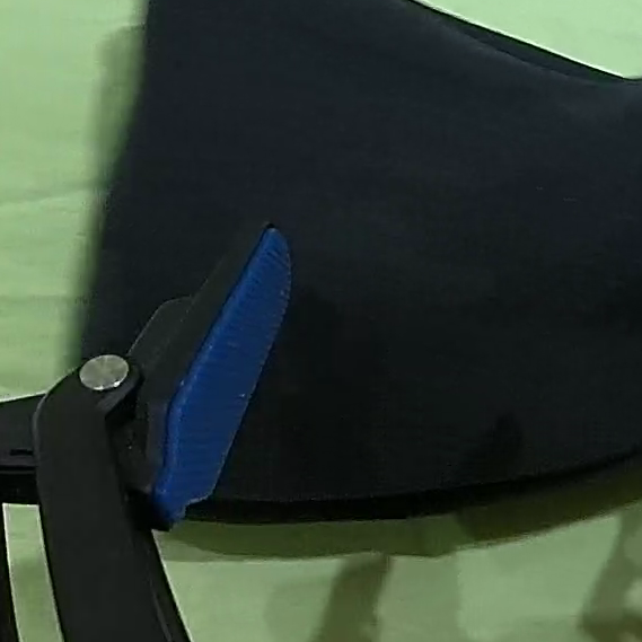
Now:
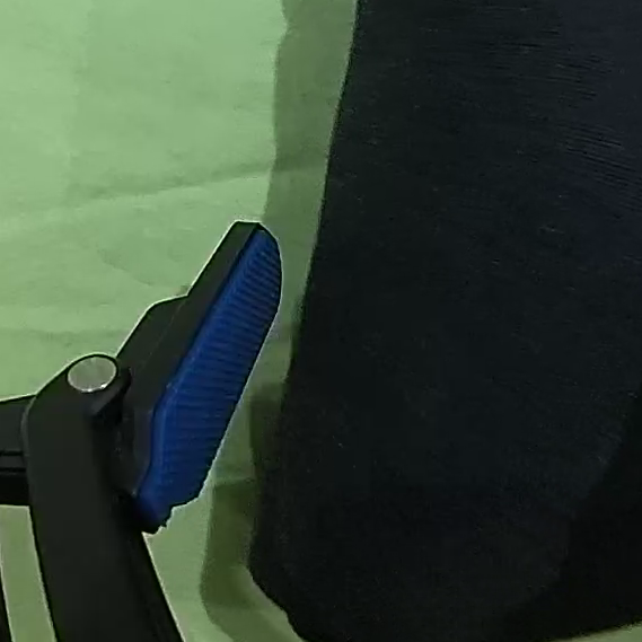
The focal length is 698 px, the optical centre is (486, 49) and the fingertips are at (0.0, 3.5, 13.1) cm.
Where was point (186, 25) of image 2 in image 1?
[49, 85]
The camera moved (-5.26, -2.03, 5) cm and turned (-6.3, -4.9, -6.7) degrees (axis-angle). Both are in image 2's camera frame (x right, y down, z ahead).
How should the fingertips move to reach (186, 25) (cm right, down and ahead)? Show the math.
Same point in image 1: (49, 85)
Lens distortion: large, but it mostly cancels out here
Without the rotation = (49, 85) rotated by (6.3, 4.9, 6.7) degrees = (130, -37)
Parallax in y = -37 - 25 = -62 px
Pixels from centre = -37 - 49 = -86 px
Depth = (focal length * move down - pixels from centre * move ahead) / parallax = (698 * (-2.03) - (-86) * 5) / (-62) = (-1416.94 - (-430)) / (-62) = -986.94 / (-62) = 15.9 cm
Right of the camera: about -7.4 cm
Down from the camera: about -0.6 cm
Offset = (right, down, depth) - fingertips = (-7.4, -0.6, 15.9) - (0.0, 3.5, 13.1) = (-7.4, -4.1, 2.8) cm
Would the fingertips close on that exact spot? no
